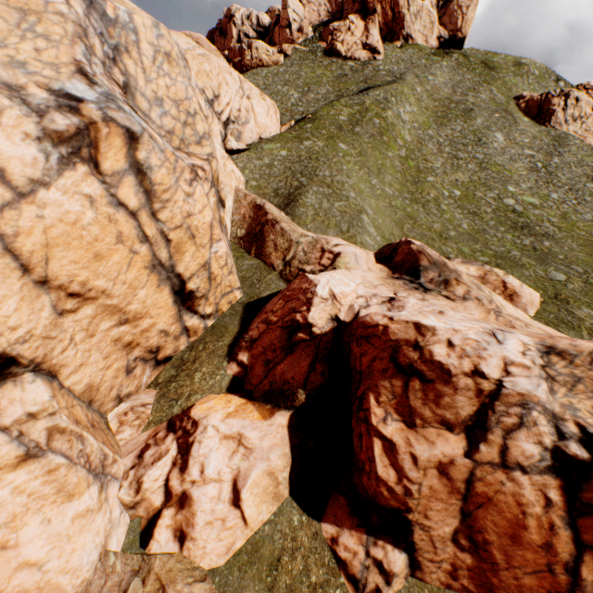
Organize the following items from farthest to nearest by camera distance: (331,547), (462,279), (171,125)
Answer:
(462,279) → (171,125) → (331,547)

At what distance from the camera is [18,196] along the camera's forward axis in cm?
802

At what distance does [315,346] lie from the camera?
567 inches

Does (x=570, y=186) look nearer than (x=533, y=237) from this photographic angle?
No

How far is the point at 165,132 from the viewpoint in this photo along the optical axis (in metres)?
13.4

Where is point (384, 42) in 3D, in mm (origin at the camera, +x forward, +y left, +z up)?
(65750, -19417, 56401)

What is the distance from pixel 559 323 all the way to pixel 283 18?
8241 centimetres

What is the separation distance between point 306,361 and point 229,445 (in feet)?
15.6

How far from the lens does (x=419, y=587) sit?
9938mm

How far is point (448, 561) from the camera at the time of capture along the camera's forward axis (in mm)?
9875

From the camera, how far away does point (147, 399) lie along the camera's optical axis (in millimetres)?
14305

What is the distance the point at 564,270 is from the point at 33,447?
35667mm

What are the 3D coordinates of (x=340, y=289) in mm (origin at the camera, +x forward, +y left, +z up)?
(16375, -2431, 384)

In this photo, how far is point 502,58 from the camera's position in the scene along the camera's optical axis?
65938mm

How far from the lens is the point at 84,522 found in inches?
374

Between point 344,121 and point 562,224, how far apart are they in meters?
27.1

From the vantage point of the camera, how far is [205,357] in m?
16.2

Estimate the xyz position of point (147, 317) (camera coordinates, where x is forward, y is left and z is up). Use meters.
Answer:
(13.40, 6.72, -0.94)

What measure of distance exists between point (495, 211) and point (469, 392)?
98.2 ft

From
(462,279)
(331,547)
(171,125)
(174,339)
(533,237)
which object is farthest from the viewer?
(533,237)

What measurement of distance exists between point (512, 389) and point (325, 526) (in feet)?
27.4

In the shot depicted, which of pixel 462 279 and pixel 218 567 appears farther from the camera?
pixel 462 279

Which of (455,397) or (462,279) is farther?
(462,279)
